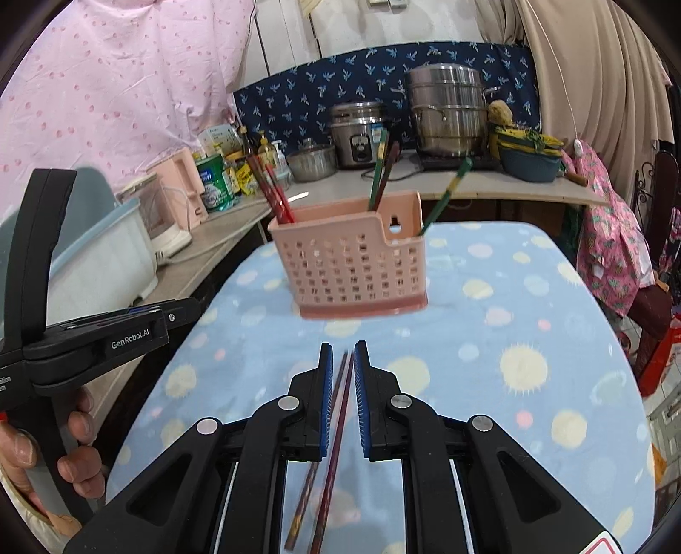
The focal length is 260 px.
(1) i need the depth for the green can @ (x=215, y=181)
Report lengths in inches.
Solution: 31.0 in
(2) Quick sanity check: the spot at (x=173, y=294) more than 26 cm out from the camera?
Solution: yes
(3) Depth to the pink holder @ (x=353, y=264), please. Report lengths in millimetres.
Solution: 315 mm
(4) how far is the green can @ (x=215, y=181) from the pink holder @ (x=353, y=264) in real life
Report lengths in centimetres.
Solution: 73.6 cm
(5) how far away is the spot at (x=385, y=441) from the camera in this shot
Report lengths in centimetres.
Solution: 6.5 cm
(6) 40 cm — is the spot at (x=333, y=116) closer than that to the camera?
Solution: no
